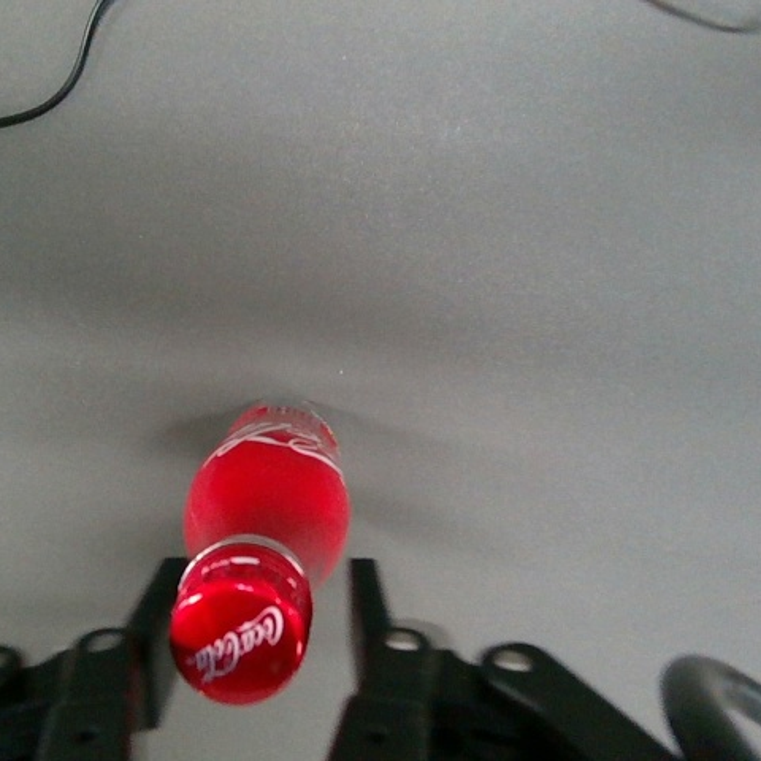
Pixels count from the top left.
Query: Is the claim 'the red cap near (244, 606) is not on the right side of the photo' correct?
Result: yes
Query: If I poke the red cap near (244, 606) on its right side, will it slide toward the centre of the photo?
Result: no
